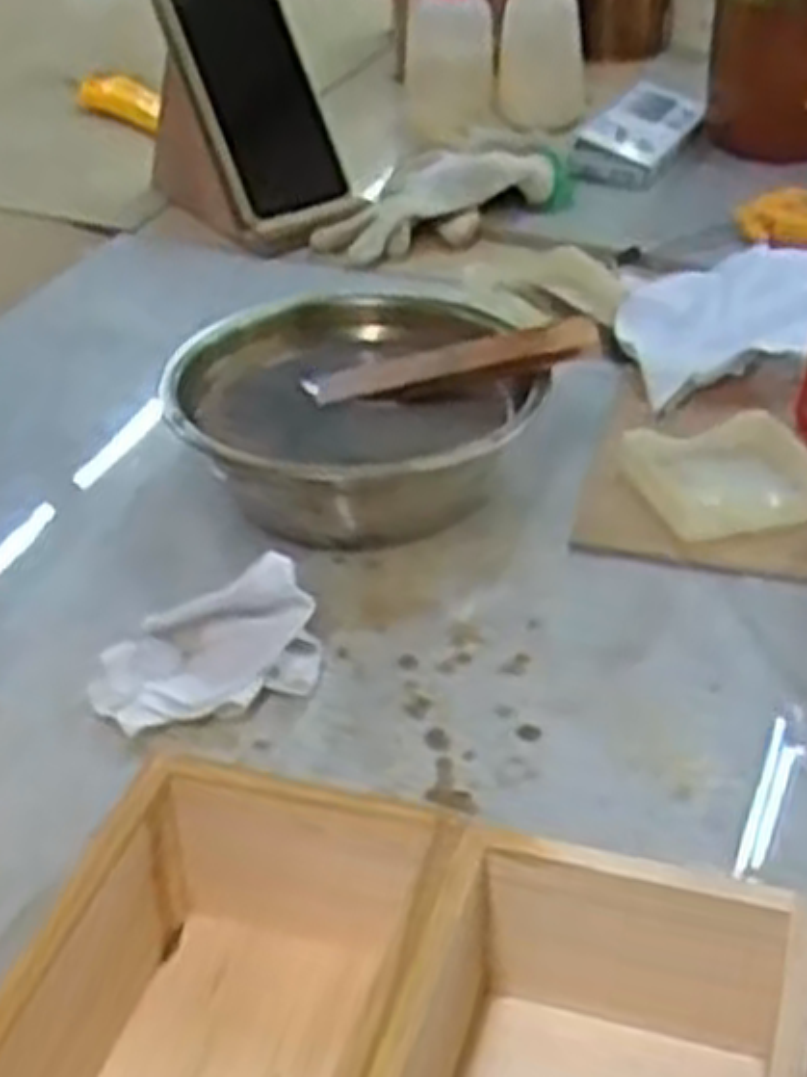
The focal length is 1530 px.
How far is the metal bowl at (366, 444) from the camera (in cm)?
71.8
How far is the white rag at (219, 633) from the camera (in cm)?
60.6
